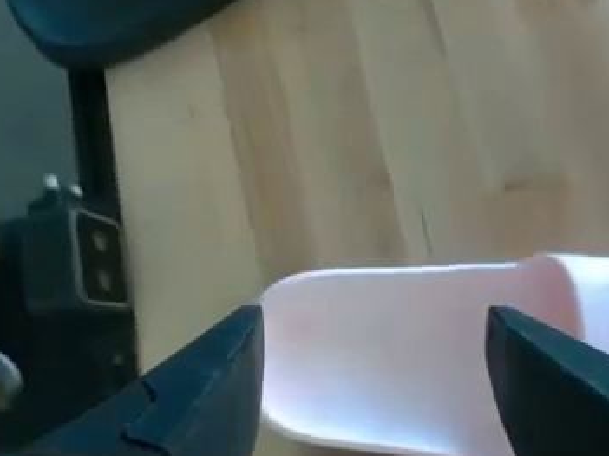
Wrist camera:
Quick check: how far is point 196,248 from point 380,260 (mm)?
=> 95
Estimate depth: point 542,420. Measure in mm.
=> 82
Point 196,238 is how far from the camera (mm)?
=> 298
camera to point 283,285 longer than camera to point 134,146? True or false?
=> False.
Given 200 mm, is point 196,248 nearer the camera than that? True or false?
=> False.
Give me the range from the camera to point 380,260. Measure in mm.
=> 285
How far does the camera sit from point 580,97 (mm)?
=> 290
